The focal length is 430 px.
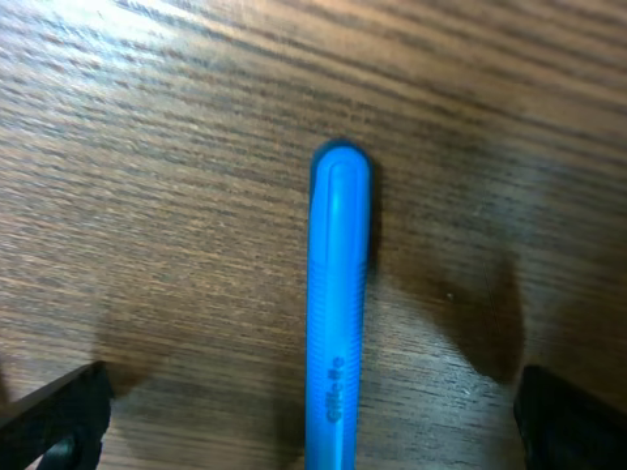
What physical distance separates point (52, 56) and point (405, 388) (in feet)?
0.322

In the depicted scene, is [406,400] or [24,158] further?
[406,400]

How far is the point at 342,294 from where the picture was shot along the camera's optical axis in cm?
7.7

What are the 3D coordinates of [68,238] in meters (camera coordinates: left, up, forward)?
(0.048, -0.001, 0.083)

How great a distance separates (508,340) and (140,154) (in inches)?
3.43

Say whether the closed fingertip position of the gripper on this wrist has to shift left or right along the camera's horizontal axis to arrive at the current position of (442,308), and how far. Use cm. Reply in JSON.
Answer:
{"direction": "right", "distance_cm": 2.9}

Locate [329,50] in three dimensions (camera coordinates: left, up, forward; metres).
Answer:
(-0.003, 0.031, 0.071)

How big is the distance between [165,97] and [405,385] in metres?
0.081

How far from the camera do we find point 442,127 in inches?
3.01

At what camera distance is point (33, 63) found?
7.1 centimetres

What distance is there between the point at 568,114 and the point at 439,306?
45mm

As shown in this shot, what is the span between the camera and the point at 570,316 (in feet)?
0.307

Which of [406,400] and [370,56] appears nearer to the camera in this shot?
[370,56]

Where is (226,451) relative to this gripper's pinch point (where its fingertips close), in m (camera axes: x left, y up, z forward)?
(0.022, -0.021, 0.012)

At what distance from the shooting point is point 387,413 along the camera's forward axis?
104mm

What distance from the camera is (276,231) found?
0.084 m

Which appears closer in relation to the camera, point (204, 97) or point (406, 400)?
point (204, 97)

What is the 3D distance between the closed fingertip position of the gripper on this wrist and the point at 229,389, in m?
0.020

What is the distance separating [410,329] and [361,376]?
1.7 centimetres

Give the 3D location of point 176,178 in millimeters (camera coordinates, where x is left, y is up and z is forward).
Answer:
(25, 11, 79)

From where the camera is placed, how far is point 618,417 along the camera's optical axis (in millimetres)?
68

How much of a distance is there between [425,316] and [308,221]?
1.34 inches

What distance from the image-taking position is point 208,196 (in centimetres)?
8.1

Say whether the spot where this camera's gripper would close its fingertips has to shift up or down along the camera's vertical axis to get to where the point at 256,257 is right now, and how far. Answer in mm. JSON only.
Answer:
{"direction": "up", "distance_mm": 29}

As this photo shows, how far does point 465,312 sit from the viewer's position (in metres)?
0.092
